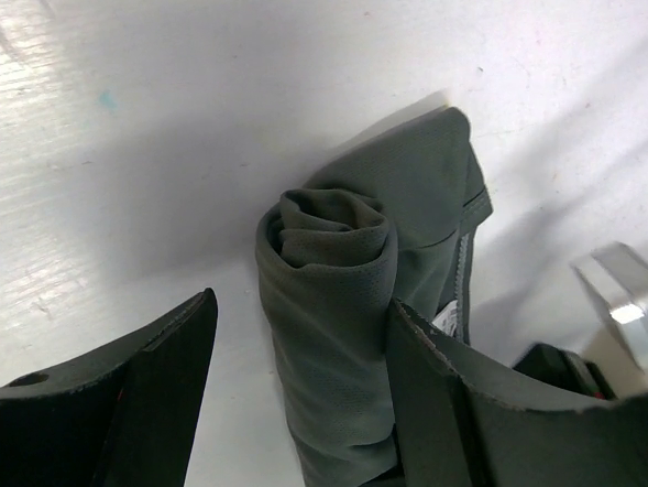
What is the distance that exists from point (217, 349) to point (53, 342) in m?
0.066

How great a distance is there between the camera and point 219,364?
0.200m

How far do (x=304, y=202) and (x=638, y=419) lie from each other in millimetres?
142

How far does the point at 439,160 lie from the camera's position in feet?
0.643

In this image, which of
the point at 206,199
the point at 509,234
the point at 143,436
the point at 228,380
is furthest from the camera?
the point at 509,234

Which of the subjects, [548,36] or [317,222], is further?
[548,36]

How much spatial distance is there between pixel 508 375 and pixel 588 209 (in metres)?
0.238

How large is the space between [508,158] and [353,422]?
15.7cm

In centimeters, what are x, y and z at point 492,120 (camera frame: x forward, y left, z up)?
(21.7, -8.4, 6.1)

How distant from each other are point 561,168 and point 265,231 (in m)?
0.187

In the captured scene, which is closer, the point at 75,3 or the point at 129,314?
the point at 75,3

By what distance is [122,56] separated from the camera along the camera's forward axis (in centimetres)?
14.3

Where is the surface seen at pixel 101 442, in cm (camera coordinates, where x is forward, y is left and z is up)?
(7.1, 3.8, -3.4)

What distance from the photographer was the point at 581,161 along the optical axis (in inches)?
10.07

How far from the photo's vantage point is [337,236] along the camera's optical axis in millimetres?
146

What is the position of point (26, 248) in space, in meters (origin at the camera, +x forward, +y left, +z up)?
(0.150, 0.106, -0.002)

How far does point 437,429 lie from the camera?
0.083 m

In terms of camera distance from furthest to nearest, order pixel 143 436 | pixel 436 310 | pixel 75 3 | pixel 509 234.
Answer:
1. pixel 509 234
2. pixel 436 310
3. pixel 75 3
4. pixel 143 436

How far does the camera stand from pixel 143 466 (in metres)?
0.088

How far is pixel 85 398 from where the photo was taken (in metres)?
0.066

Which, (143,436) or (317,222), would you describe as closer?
(143,436)

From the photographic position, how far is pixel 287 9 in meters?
0.160

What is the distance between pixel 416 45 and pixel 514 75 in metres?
0.061
